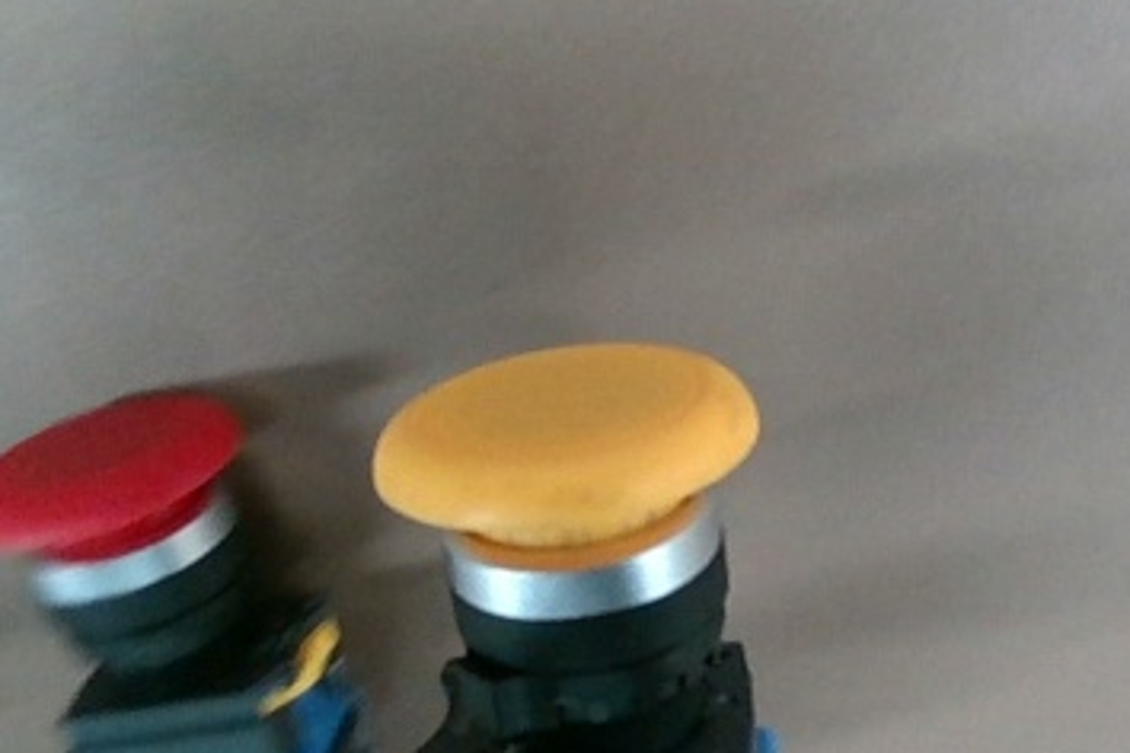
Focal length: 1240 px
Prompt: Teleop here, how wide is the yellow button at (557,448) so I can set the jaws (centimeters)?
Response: Something like 3.8 cm.

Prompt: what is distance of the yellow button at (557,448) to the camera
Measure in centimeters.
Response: That's 12.3 cm.

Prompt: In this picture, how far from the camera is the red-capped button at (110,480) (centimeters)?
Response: 17.4 cm, roughly.

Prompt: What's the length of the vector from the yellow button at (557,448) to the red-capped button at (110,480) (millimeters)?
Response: They're about 87 mm apart.

